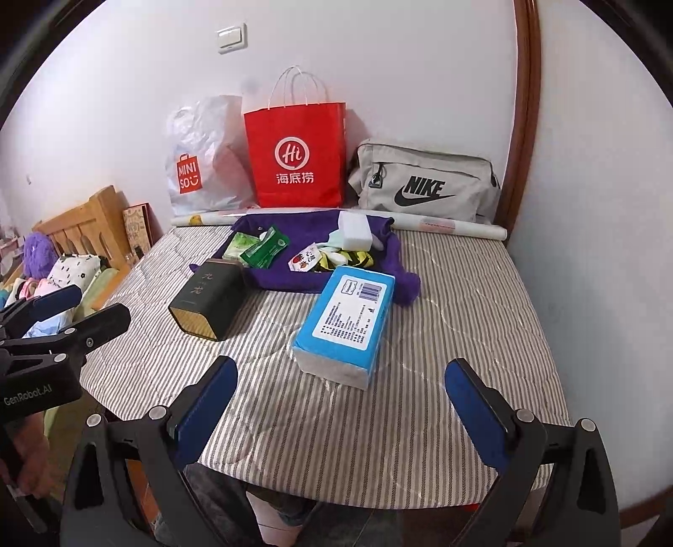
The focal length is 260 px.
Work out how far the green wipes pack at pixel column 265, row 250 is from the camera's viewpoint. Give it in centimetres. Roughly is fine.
It's roughly 48 centimetres from the lens.
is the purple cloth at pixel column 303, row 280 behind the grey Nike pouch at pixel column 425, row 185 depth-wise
no
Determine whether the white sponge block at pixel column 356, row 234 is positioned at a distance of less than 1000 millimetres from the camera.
yes
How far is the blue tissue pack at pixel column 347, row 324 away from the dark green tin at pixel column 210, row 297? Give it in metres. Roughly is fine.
Close to 0.20 metres.
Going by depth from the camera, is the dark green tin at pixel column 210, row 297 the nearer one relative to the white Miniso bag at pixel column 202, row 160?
yes
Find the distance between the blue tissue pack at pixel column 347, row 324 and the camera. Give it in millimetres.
I'd estimate 302 millimetres.
